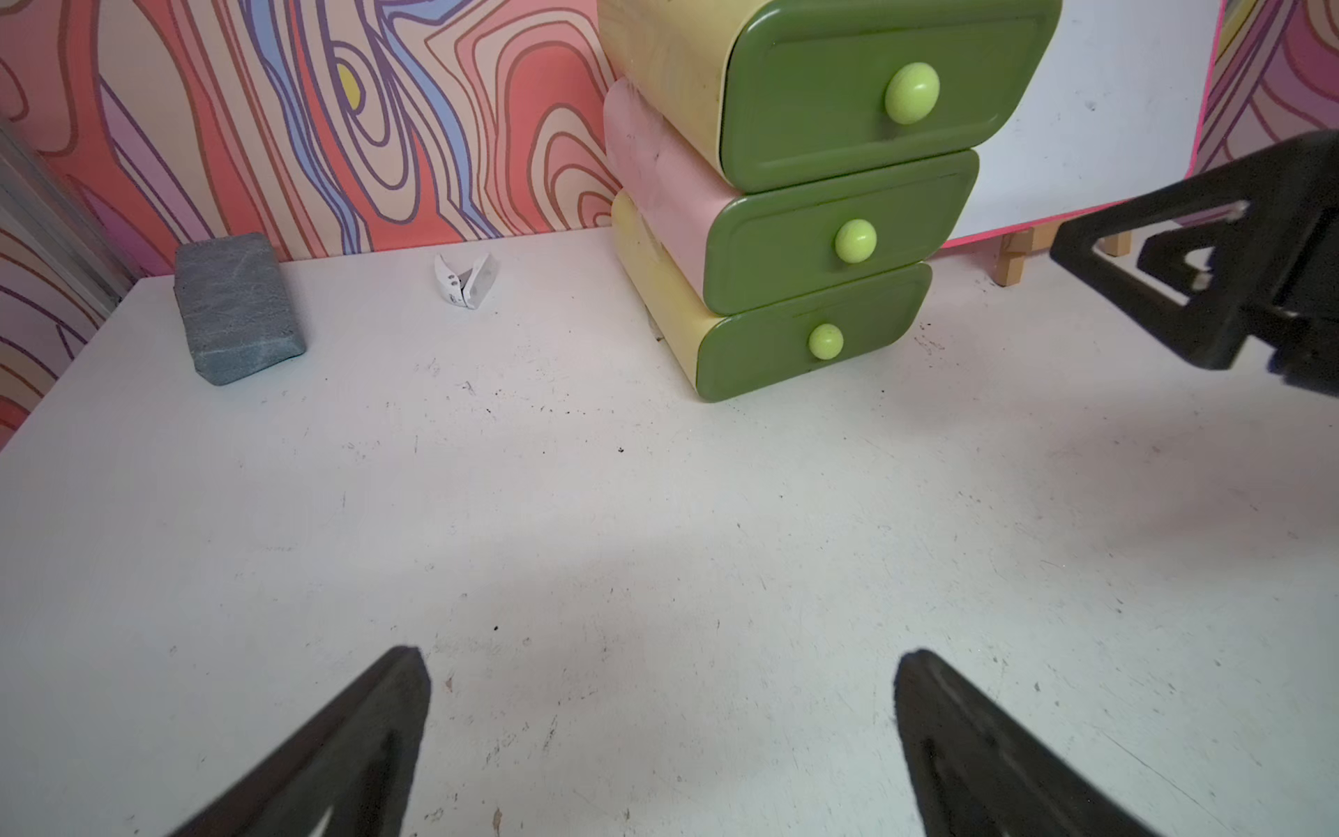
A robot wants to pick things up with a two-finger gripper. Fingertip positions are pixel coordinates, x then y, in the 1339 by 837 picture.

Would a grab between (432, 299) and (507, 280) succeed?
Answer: Yes

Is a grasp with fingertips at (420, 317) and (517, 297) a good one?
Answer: No

